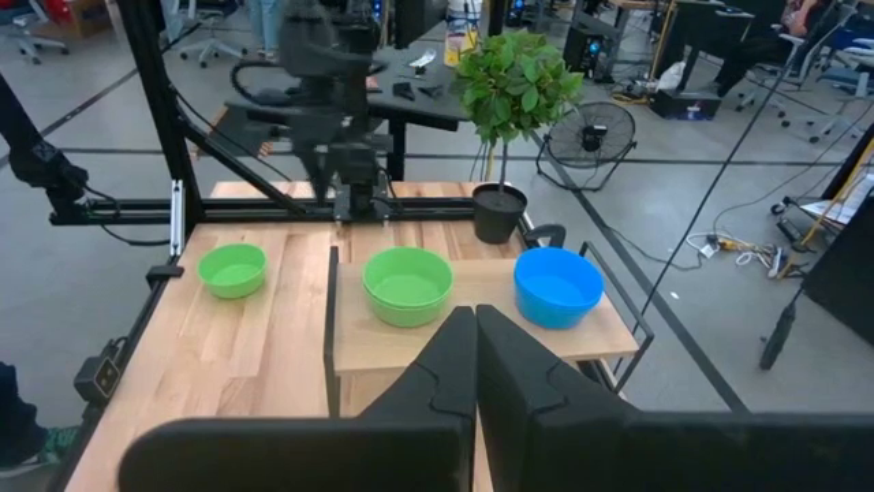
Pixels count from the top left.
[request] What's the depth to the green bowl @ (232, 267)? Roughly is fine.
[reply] 33 inches
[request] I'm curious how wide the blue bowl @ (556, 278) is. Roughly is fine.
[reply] 4 inches
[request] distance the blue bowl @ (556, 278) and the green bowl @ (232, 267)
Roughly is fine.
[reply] 23 inches
